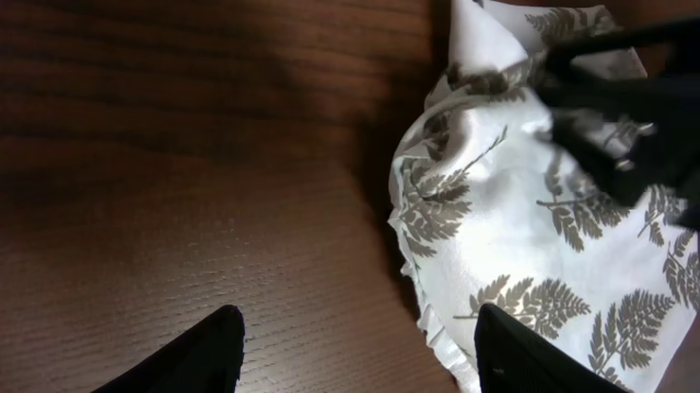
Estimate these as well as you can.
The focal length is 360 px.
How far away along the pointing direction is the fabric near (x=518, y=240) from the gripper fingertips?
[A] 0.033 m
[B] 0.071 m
[B]
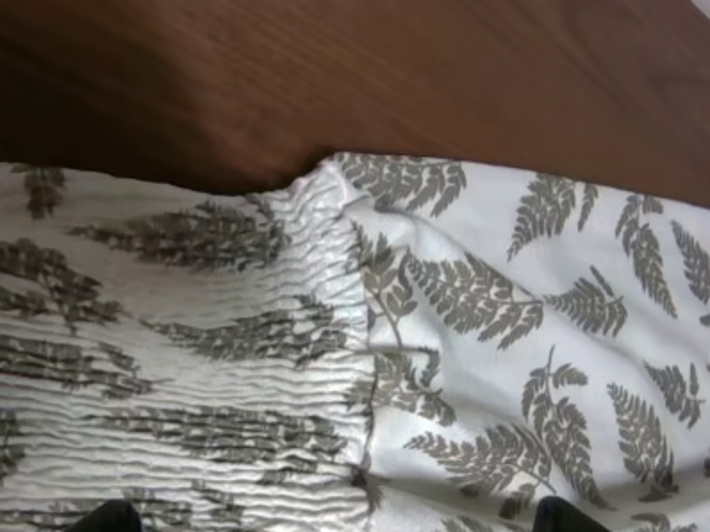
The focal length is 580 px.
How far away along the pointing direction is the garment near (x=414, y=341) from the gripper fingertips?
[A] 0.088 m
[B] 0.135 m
[B]
